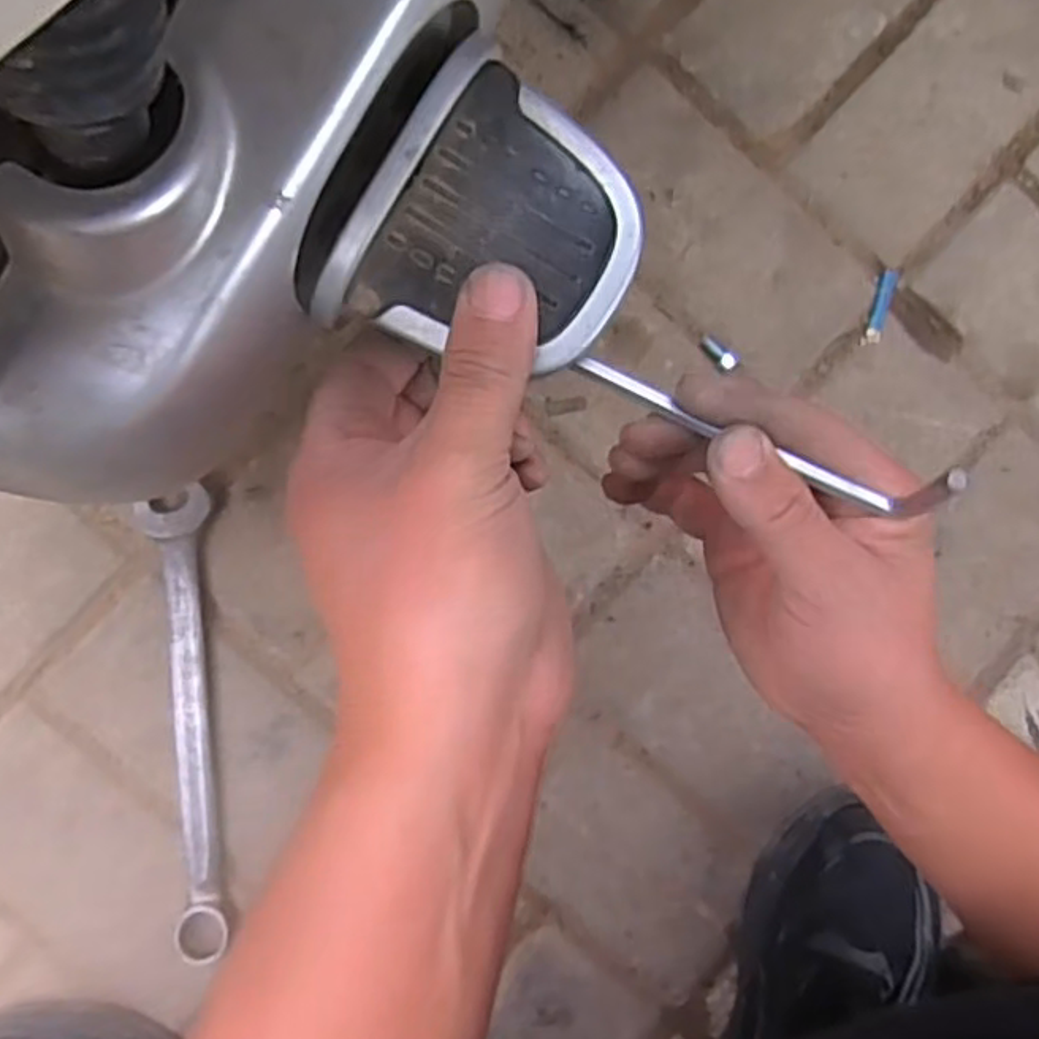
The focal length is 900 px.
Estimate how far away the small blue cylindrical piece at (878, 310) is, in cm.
52.6
